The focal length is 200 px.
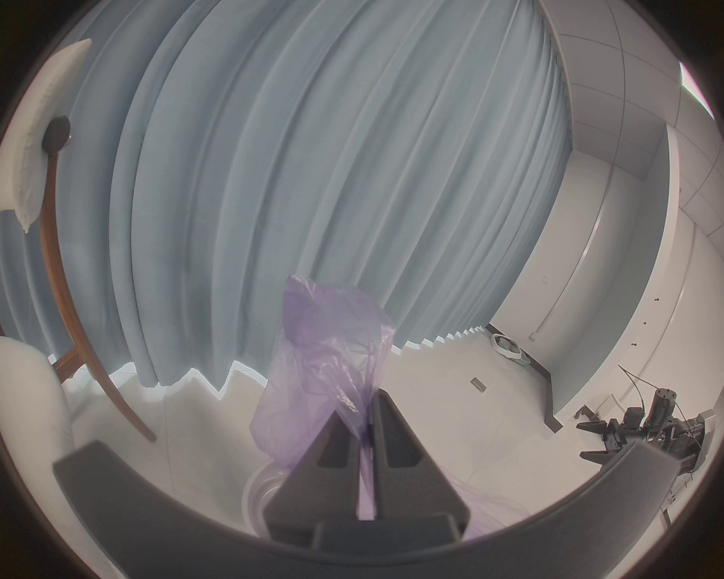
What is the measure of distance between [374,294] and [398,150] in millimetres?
506

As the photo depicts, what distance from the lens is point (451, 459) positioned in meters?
0.60

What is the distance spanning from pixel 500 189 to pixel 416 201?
65.1 centimetres

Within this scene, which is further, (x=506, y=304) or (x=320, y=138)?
(x=506, y=304)

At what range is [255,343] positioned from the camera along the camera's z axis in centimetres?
58.5

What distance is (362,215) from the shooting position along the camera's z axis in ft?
1.81

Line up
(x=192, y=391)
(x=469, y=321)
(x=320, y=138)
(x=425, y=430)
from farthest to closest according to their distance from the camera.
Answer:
(x=469, y=321), (x=425, y=430), (x=192, y=391), (x=320, y=138)

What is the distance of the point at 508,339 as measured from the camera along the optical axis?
198.5 cm

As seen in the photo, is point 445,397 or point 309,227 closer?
point 309,227

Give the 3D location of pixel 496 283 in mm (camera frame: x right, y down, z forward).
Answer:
(1217, -56, 1549)

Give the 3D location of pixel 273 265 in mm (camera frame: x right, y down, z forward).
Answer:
(-233, -65, 485)

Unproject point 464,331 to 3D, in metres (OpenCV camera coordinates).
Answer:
(1.063, 0.435, 1.851)

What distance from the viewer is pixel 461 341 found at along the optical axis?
5.406 feet

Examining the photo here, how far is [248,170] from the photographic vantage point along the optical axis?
31.7cm

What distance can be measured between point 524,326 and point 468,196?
2169 mm

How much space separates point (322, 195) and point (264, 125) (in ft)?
0.64

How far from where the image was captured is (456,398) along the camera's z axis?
0.96 meters

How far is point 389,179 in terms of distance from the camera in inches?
19.97

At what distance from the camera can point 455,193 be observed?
712 millimetres

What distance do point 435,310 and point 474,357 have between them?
2.454 feet

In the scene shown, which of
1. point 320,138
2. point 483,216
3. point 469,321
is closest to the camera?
point 320,138

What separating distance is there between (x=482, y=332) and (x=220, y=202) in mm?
2583
